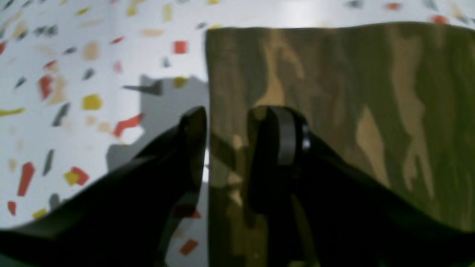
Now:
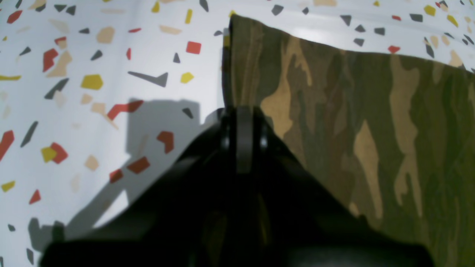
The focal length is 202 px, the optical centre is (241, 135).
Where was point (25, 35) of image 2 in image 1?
[15, 66]
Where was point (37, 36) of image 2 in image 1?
[27, 64]
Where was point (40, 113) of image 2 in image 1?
[52, 140]
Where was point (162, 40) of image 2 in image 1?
[148, 45]
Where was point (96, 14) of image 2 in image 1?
[76, 29]
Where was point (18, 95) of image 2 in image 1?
[28, 128]
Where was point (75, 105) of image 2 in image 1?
[82, 128]
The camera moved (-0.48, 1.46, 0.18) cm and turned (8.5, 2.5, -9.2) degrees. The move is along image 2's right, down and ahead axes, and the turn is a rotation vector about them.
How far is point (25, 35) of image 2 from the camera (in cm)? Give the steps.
Same point in image 1: (15, 66)
Lens distortion: too large to triangulate
Estimated depth ~ 12.2 cm
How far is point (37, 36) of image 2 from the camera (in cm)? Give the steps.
Same point in image 1: (27, 64)
Lens distortion: too large to triangulate
Estimated depth ~ 12.2 cm
